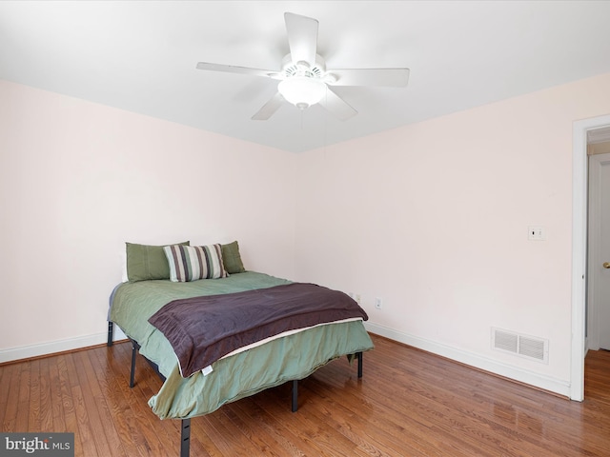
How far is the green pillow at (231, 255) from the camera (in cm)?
346.9
